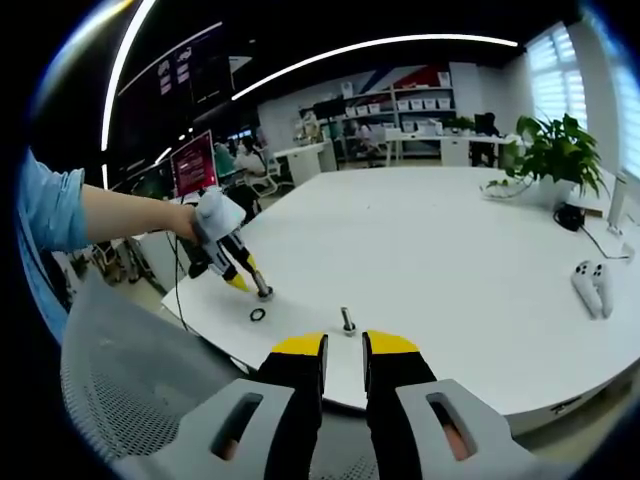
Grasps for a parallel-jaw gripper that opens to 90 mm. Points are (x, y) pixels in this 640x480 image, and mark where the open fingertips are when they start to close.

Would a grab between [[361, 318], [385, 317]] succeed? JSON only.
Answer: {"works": false, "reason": "misses"}

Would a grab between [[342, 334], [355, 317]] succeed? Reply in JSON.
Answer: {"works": true}

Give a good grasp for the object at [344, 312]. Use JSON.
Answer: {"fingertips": [[337, 325], [360, 323]]}

